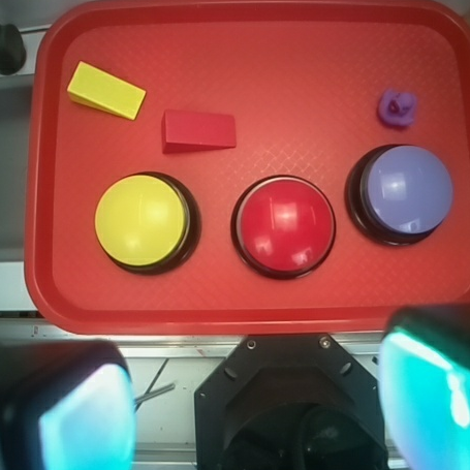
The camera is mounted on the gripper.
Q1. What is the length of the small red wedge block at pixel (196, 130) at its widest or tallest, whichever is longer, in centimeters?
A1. 6.0

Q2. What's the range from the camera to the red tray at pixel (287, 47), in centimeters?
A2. 30.4

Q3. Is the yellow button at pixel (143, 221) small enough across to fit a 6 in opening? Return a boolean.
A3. true

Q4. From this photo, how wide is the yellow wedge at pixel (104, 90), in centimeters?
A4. 3.2

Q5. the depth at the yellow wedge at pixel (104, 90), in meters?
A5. 0.283

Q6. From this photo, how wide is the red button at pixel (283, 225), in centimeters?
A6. 8.0

